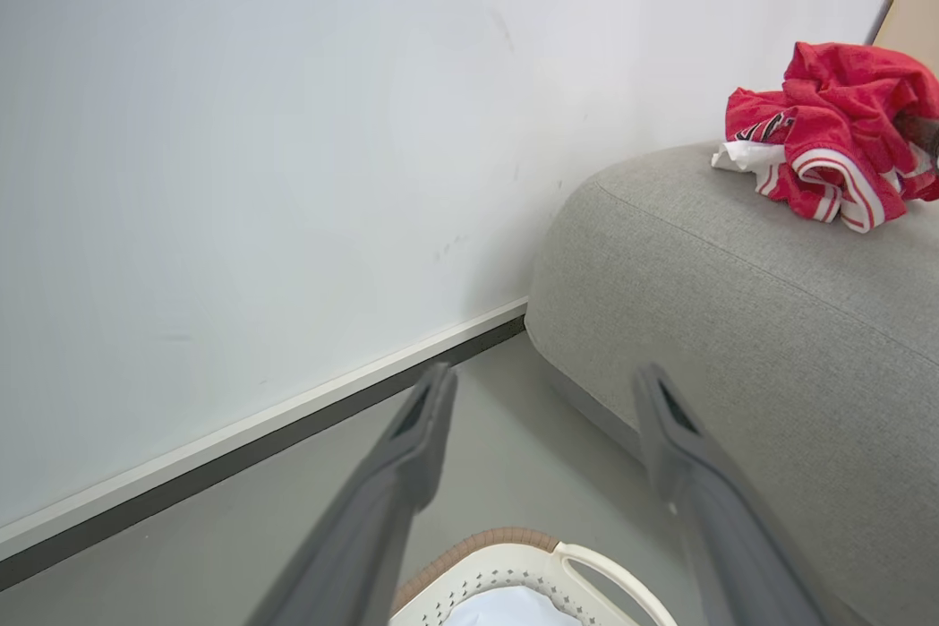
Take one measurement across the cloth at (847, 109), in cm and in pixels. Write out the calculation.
True size ≈ 15.3 cm
Edge pixels: (819, 220), (864, 46)
Size in pixels = √((864 - 819)² + (220 - 46)²) = 180 px
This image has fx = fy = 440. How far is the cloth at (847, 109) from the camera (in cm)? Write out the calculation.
Distance from the camera = focal length · true size / size in pixels = 440 · 15.3 / 180 = 37.4 cm
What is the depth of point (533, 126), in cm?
53.7
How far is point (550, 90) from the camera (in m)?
0.523
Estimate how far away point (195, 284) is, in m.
0.364
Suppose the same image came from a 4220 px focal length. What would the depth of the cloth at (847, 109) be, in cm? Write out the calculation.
Distance from the camera = focal length · true size / size in pixels = 4220 · 15.3 / 180 = 358.7 cm
